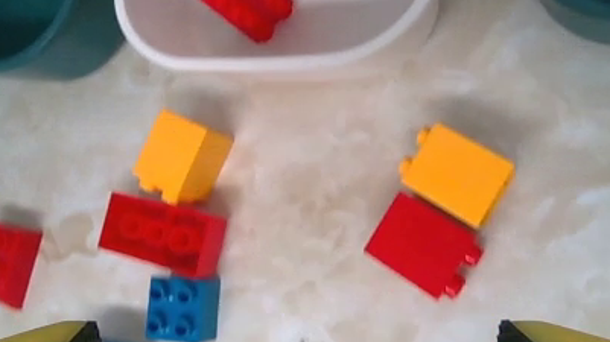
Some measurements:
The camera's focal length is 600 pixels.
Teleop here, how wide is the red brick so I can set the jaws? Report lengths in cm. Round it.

4 cm

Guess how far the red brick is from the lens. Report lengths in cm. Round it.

26 cm

